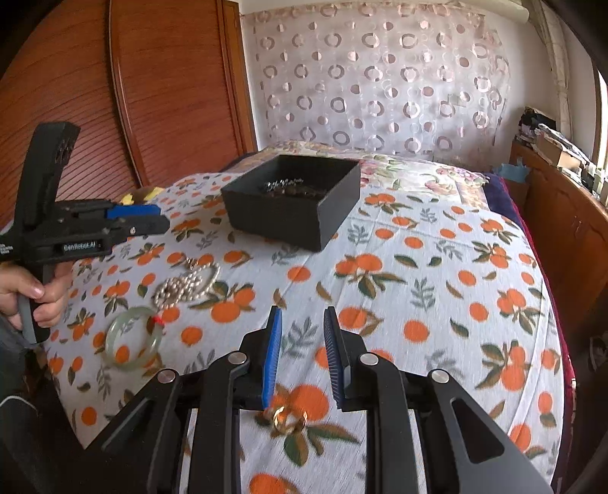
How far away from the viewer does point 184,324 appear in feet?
0.60

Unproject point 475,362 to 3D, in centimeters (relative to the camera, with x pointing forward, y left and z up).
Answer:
(12.6, -12.9, -7.9)

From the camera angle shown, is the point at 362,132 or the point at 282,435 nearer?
the point at 282,435

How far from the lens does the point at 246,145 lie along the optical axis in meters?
1.36

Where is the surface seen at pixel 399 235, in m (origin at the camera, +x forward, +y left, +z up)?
(0.248, -0.108, 0.024)

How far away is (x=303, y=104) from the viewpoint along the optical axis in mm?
1836

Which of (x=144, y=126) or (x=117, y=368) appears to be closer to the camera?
(x=117, y=368)

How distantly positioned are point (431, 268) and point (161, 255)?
0.31 metres

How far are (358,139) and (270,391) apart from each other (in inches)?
85.97

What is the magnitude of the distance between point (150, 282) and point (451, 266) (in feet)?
1.07

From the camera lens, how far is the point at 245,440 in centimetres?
10.9

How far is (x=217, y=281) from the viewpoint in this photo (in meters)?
0.22

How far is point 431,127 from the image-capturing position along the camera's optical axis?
1531 mm

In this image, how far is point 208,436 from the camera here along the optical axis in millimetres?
42

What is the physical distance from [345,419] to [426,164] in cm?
132.1

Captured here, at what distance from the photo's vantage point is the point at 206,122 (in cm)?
101.6

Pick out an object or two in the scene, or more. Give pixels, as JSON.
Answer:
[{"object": "pearl strand", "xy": [188, 283]}]

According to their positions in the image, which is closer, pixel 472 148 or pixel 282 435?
pixel 282 435
